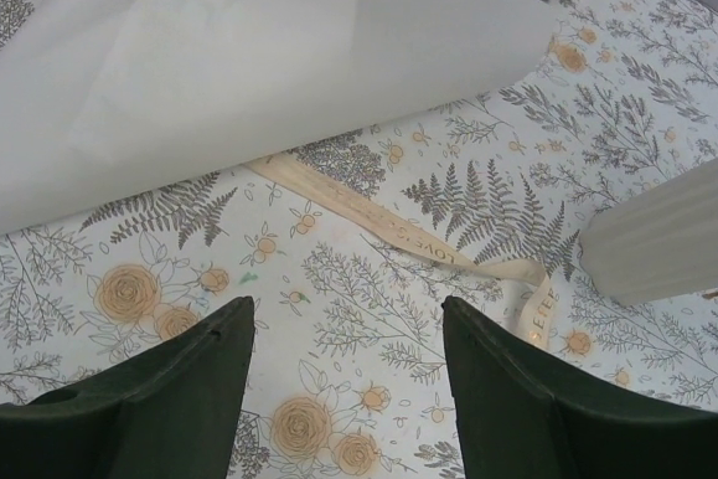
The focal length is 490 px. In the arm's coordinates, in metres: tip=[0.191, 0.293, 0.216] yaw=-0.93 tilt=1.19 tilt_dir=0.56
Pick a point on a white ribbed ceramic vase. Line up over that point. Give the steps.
White ribbed ceramic vase: at (671, 241)
Spot straight below the gripper: (295, 361)
Gap right in the image ≈ 0.237 m
Gap up in the image ≈ 0.073 m
Image right, in the arm's axes = (cos(yaw), sin(yaw)) = (cos(-0.93), sin(-0.93)) = (0.598, -0.802)
Image up, in the arm's axes = (-sin(yaw), cos(yaw)) = (0.802, 0.598)
Move = gap right × image right + gap up × image up = 0.237 × (0.598, -0.802) + 0.073 × (0.802, 0.598) = (0.200, -0.146) m
Goal = tip + move = (0.191, 0.293) + (0.200, -0.146) = (0.391, 0.147) m
Distance to move = √(0.200² + (-0.146)²) = 0.248 m
Lined up to begin with (within 0.02 m)? 0.248 ≥ 0.02, so no
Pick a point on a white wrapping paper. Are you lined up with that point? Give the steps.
White wrapping paper: at (175, 61)
Spot straight below the gripper: (295, 361)
Gap right in the image ≈ -0.087 m
Gap up in the image ≈ 0.174 m
Image right, in the arm's axes = (cos(yaw), sin(yaw)) = (cos(-0.93), sin(-0.93)) = (0.598, -0.802)
Image up, in the arm's axes = (-sin(yaw), cos(yaw)) = (0.802, 0.598)
Move = gap right × image right + gap up × image up = -0.087 × (0.598, -0.802) + 0.174 × (0.802, 0.598) = (0.088, 0.174) m
Goal = tip + move = (0.191, 0.293) + (0.088, 0.174) = (0.279, 0.467) m
Distance to move = √(0.088² + 0.174²) = 0.195 m
Lined up (within 0.02 m)? 0.195 ≥ 0.02, so no
